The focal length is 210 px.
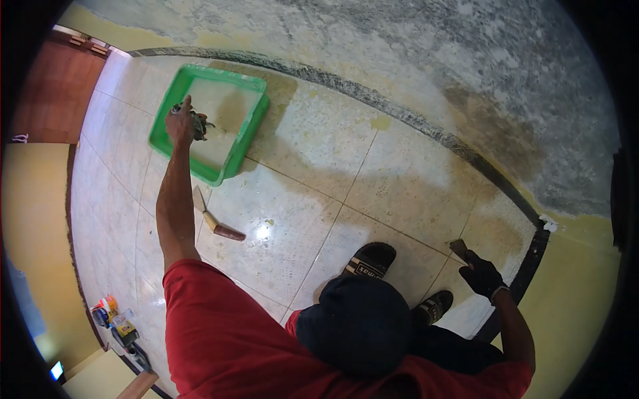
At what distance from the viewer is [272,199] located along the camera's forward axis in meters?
0.590

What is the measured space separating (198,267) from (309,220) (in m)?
0.383

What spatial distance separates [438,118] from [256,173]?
20.44 inches

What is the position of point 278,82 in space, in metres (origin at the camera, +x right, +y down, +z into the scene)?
(-0.116, -0.373, 0.561)

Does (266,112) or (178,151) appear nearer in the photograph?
(178,151)

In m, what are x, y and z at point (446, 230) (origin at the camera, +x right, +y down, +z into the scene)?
(0.405, 0.095, 0.535)

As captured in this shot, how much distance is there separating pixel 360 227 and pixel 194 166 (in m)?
0.507

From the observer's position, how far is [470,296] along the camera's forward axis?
0.531 meters

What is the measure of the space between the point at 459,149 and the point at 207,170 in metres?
0.720

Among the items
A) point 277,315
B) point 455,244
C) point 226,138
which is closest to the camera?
point 455,244

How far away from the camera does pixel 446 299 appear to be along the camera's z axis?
513 millimetres

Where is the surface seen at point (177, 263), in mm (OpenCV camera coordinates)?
(-181, 84, 214)

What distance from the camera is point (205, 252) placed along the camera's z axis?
2.084ft

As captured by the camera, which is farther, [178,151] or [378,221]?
[378,221]

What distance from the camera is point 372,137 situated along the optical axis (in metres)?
0.540

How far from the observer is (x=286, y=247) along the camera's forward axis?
599 millimetres

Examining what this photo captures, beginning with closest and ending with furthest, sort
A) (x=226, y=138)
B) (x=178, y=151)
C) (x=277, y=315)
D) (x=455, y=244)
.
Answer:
(x=178, y=151) → (x=455, y=244) → (x=226, y=138) → (x=277, y=315)

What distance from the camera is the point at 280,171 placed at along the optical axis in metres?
0.578

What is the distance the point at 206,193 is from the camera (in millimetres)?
623

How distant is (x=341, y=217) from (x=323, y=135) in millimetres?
237

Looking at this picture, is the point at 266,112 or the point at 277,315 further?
the point at 277,315

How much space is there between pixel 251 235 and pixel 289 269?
15.8cm

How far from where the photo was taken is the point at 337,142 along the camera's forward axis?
0.552m
